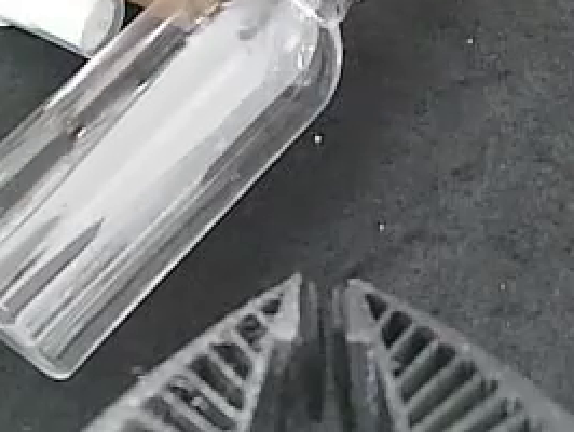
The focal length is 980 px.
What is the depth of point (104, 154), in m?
0.177
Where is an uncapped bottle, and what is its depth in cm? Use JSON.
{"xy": [130, 169], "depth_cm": 17.8}
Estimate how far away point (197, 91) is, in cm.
18.5
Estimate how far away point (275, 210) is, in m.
0.207
